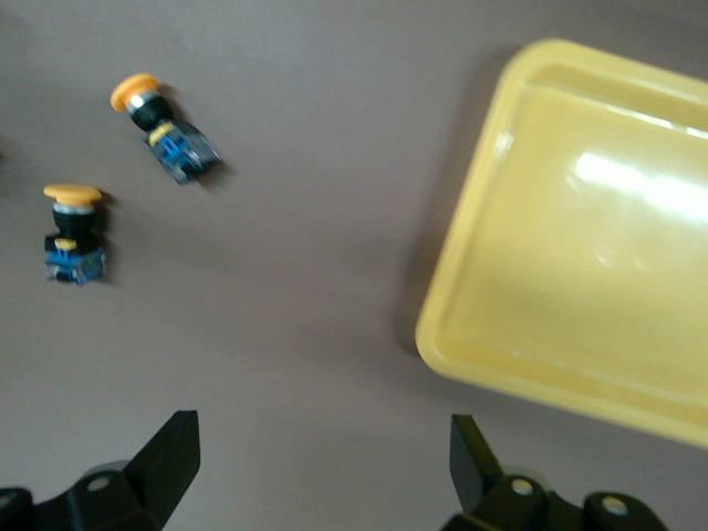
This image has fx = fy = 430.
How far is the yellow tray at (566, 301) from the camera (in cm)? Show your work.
Real span ≈ 27.0 cm
Edges: (557, 405), (649, 67)
Span in pixels = √((649 − 557)² + (405 − 67)²) = 350 px
Distance from the camera = focal length × real span / span in pixels = 430 × 27.0 / 350 = 33.2 cm
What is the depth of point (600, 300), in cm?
36.4
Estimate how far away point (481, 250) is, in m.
0.357
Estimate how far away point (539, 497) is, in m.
0.100
